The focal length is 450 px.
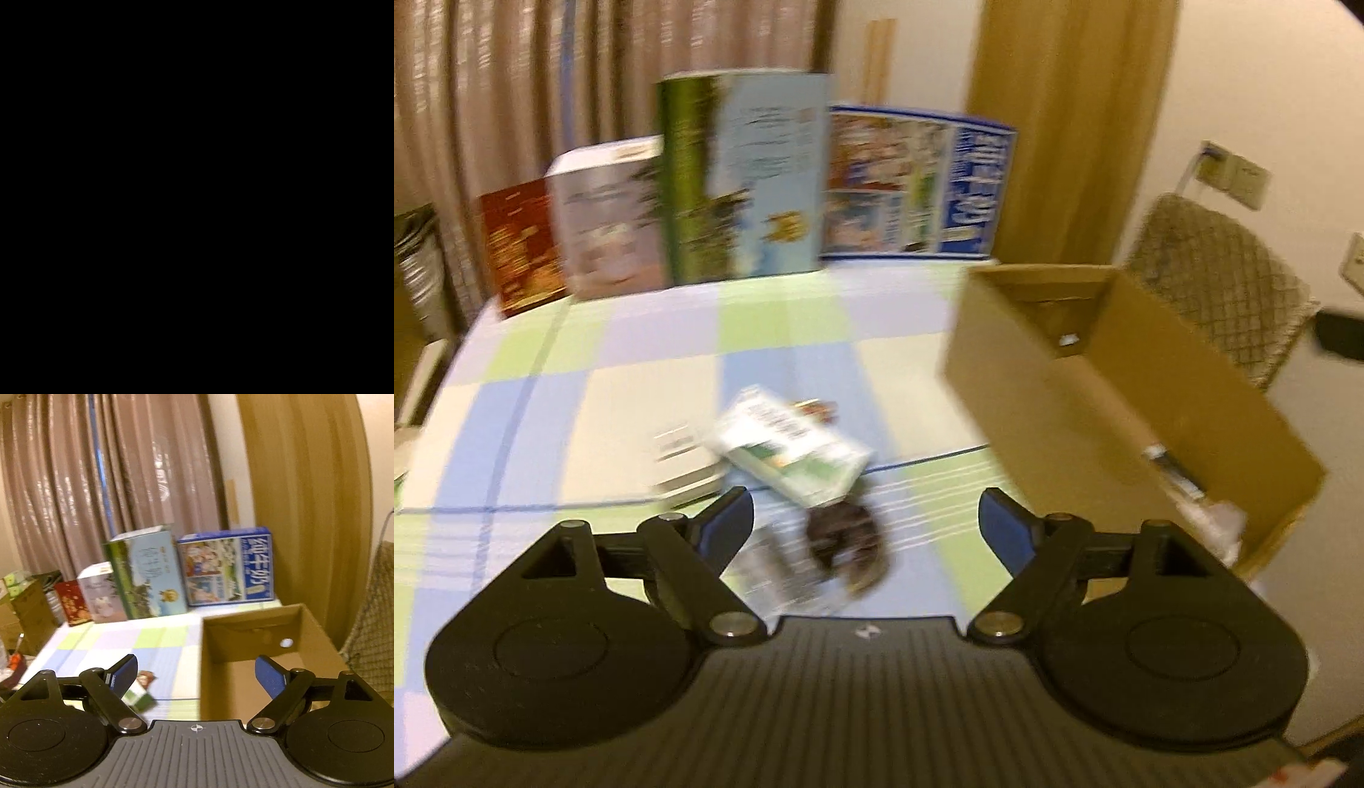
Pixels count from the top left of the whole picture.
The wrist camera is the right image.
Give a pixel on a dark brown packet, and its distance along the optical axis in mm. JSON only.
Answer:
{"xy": [845, 544], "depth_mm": 279}

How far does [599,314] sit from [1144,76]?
1059mm

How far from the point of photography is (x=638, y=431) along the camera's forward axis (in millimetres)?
363

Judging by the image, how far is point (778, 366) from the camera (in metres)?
0.449

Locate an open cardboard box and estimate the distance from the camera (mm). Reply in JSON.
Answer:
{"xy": [1115, 394], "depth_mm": 474}

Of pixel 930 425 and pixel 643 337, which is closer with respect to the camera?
pixel 930 425

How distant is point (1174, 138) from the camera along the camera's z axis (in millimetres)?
695

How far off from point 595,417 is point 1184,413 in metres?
0.579

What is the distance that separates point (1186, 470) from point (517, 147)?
5.607ft

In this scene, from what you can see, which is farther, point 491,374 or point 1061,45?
point 1061,45

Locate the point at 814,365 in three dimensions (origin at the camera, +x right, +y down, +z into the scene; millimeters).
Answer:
(-54, -19, 456)

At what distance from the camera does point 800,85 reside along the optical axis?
0.420m

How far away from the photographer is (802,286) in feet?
1.873

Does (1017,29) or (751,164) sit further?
(1017,29)

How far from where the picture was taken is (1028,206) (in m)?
0.774

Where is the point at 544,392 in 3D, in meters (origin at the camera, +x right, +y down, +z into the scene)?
(-0.329, 0.008, 0.376)

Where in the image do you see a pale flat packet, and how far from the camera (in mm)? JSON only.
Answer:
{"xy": [683, 467], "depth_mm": 311}

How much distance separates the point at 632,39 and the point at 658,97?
0.952 m

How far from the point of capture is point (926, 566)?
0.305 m

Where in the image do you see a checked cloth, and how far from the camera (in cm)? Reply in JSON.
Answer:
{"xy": [636, 389], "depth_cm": 40.0}

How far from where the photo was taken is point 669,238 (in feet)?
1.609
